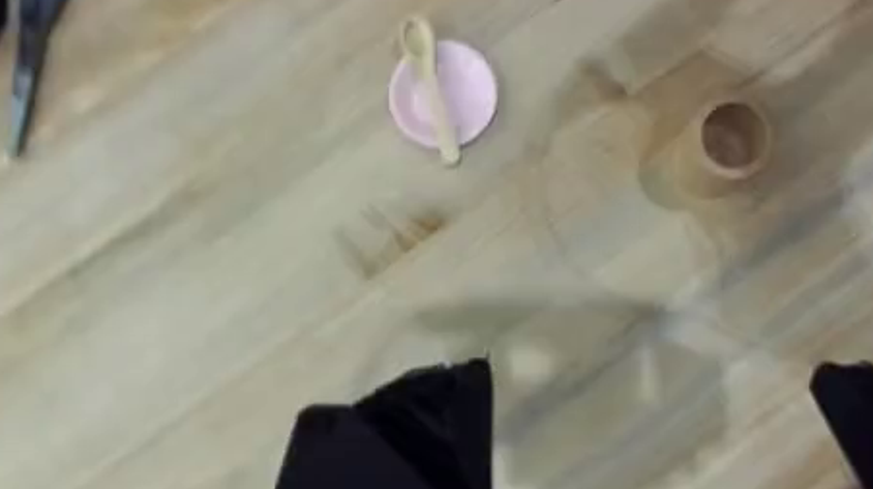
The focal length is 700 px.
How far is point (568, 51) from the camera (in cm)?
52.6
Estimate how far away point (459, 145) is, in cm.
51.9
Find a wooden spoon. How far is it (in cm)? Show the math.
Location: (415, 28)
Edge pixels: (411, 17), (453, 166)
Span in the image = sqrt((453 - 411)^2 + (166 - 17)^2) = 155 px
Actual span ≈ 11.6 cm
Distance = focal length * actual span / span in the image = 700 * 11.6 / 155 = 52.4 cm
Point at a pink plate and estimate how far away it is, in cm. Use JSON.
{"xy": [467, 78], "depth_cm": 51.9}
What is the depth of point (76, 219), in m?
0.53
